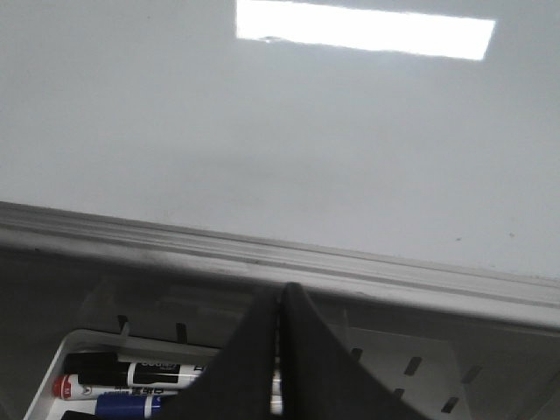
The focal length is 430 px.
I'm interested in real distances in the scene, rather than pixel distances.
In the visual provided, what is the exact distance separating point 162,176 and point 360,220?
0.308 ft

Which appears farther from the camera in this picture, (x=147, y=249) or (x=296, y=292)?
(x=147, y=249)

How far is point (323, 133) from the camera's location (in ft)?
0.643

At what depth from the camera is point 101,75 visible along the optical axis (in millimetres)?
197

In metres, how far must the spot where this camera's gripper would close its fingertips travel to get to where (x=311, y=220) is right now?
0.085

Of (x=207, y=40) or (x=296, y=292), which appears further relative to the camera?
(x=207, y=40)

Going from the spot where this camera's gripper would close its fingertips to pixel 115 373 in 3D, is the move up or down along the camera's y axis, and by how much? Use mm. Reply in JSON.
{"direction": "down", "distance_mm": 84}

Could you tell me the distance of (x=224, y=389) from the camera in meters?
0.069

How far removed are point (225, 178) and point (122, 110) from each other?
56 mm

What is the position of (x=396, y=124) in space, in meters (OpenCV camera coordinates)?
(0.052, -0.035, 0.196)

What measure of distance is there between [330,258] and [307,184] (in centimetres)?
3.6

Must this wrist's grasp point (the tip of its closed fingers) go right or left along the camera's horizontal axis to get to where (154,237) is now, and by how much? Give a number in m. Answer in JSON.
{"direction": "left", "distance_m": 0.061}

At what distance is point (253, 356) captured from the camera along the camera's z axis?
0.079m

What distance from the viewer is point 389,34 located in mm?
197

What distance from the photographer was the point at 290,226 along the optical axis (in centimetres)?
19.9

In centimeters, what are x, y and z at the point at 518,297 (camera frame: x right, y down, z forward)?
(11.1, 4.6, 20.4)

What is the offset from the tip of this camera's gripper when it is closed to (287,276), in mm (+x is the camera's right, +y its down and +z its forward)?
(1, 3, 82)

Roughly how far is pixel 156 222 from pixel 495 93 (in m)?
0.165

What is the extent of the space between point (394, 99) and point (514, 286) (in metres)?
0.104

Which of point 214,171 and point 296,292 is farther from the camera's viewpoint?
point 214,171

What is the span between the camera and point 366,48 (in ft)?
0.646

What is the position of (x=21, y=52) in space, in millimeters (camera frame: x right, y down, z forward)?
(-120, -68, 197)

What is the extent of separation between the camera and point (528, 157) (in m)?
0.193

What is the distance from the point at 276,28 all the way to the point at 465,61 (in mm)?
87

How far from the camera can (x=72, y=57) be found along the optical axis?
7.76 inches
